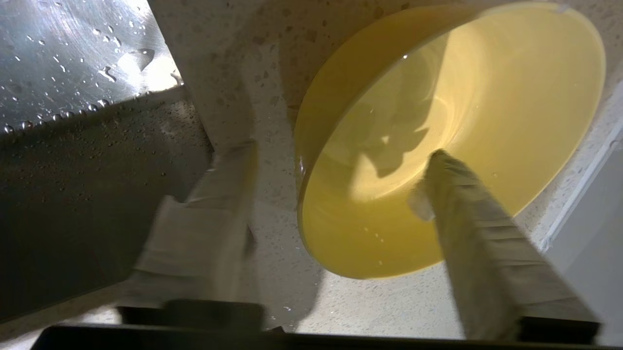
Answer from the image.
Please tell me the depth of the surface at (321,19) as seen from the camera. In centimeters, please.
roughly 12.5 cm
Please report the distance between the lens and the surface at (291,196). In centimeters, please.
roughly 17.5 cm
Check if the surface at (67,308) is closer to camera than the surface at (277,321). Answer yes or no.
yes
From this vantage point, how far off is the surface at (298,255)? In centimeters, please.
roughly 20.5 cm
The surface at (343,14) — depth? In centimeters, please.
roughly 12.6 cm
